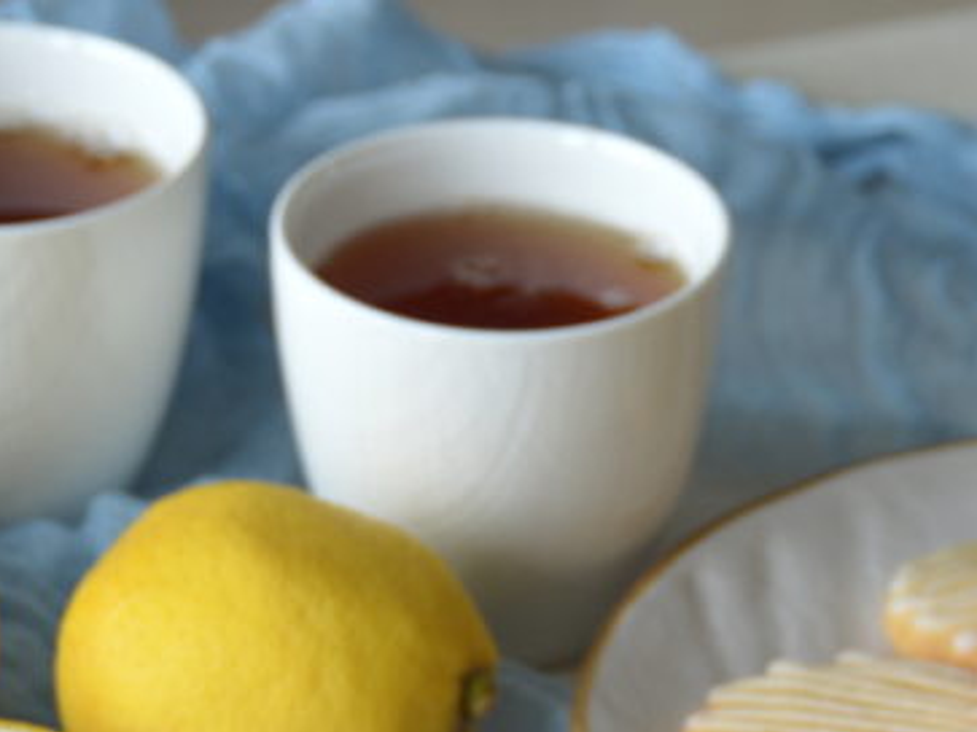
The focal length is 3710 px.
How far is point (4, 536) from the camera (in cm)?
76.8
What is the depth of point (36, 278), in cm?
73.7
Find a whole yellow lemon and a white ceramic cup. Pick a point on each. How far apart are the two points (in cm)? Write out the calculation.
Whole yellow lemon: pixel (275, 663), depth ~ 68.3 cm
White ceramic cup: pixel (504, 399), depth ~ 71.7 cm
Difference across the image ~ 6.6 cm
Depth difference = 71.7 - 68.3 = 3.4 cm
Straight-line distance = sqrt(difference across the image**2 + depth difference**2) = sqrt(6.6**2 + 3.4**2) = 7.4 cm
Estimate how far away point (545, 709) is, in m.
0.744
